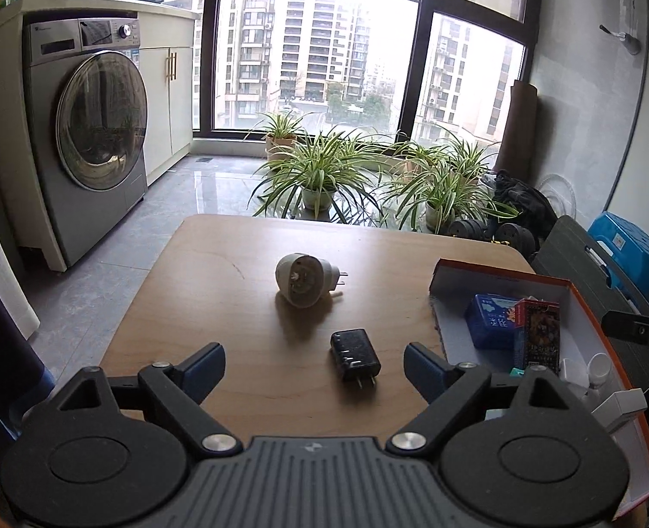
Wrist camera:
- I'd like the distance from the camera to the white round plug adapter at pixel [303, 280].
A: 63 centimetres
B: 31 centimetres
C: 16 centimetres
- B
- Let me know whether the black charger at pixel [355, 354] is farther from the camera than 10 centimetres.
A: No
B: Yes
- B
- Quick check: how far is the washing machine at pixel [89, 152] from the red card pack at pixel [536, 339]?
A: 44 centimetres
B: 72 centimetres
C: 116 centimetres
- C
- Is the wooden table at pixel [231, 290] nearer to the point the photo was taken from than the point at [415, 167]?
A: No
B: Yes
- B
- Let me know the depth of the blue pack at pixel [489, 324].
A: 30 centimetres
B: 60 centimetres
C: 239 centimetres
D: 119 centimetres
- A
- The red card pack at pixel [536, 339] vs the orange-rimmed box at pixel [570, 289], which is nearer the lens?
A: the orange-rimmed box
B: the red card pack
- B
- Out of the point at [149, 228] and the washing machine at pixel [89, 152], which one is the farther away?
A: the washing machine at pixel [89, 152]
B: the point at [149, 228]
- B
